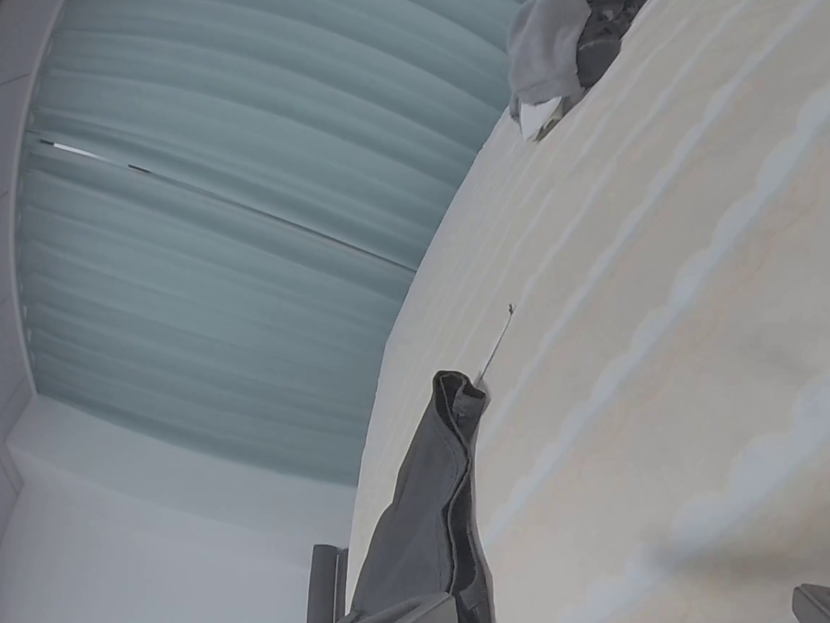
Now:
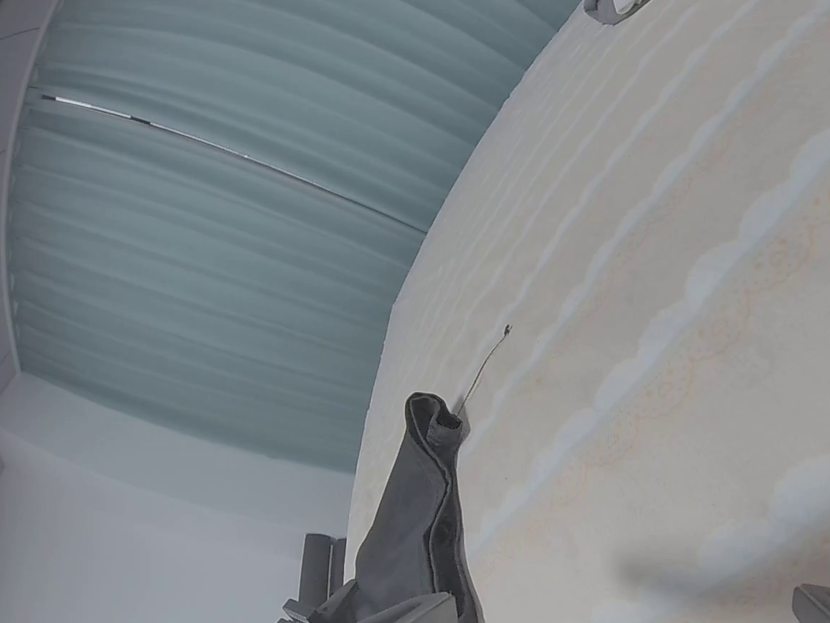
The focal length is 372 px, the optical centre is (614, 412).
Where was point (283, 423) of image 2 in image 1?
[288, 442]
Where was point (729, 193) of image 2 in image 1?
[495, 482]
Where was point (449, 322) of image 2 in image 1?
[406, 428]
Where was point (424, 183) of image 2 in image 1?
[410, 223]
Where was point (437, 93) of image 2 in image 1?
[416, 137]
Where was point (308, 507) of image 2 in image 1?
[313, 520]
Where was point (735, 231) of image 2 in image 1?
[491, 516]
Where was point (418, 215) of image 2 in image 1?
[405, 253]
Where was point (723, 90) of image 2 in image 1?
[518, 363]
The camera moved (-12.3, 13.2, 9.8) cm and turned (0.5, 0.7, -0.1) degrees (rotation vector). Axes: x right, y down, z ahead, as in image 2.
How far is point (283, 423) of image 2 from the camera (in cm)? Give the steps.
In image 1: (288, 442)
Lens distortion: too large to triangulate
Depth by eye ≈ 166.2 cm
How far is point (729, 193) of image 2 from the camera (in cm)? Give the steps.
In image 1: (495, 482)
Lens distortion: too large to triangulate
Depth by eye ≈ 12.9 cm
